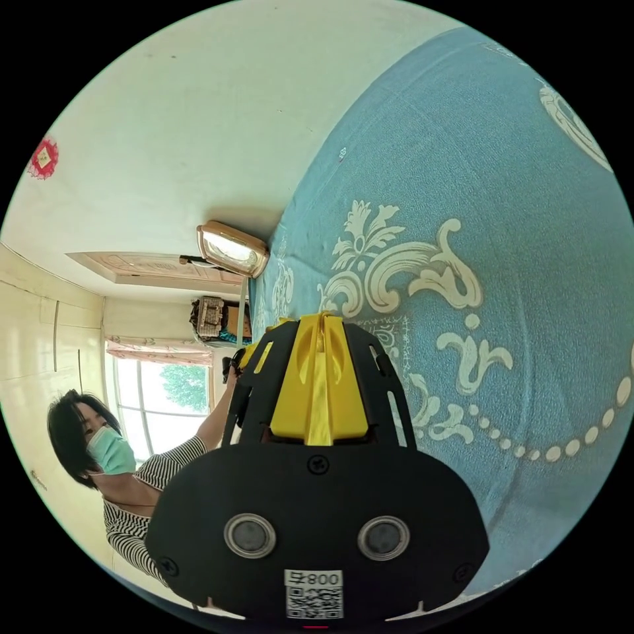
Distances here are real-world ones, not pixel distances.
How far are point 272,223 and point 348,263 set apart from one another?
0.60 m

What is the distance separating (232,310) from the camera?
225.9cm

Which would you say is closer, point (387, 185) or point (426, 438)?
point (426, 438)

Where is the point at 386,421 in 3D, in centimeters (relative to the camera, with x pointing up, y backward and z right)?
(-3.7, -6.1, 2.5)

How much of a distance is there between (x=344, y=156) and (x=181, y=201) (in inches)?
24.26

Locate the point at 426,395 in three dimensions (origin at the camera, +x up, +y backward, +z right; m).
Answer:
(-0.057, -0.122, 0.082)

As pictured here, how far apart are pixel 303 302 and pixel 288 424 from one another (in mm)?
313

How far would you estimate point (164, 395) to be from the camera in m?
2.41

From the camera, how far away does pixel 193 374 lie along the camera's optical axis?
2.63 meters

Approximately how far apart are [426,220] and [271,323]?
0.57 meters

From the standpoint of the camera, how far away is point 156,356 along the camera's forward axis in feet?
7.21

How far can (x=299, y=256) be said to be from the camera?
39.5 centimetres

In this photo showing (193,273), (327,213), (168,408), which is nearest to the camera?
(327,213)

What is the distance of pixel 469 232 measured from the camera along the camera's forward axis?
0.09 metres

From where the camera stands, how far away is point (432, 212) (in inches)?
4.70

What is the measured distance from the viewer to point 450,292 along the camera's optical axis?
11.2 centimetres

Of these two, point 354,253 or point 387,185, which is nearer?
point 387,185

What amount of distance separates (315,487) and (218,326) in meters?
2.35

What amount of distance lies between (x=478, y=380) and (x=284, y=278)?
491 millimetres

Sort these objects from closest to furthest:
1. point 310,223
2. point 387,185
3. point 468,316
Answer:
point 468,316, point 387,185, point 310,223

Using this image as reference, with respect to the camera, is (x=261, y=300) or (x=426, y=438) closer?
(x=426, y=438)

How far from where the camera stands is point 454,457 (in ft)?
0.29

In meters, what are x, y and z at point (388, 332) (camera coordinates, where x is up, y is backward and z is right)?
(-0.010, -0.166, 0.064)
